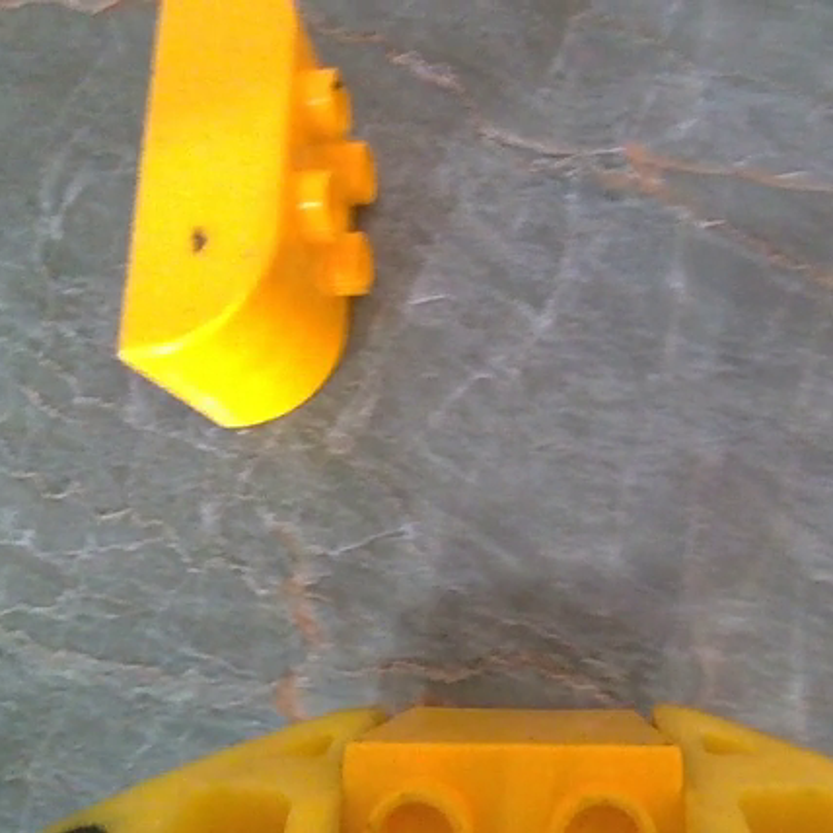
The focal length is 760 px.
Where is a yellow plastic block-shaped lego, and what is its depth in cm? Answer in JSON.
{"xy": [499, 822], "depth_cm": 7.1}
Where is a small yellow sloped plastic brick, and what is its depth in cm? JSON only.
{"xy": [248, 261], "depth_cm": 9.3}
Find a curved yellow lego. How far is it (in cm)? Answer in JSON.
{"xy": [421, 822], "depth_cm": 7.2}
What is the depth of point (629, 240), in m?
0.125
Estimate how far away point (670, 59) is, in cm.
13.3
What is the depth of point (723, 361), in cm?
11.9
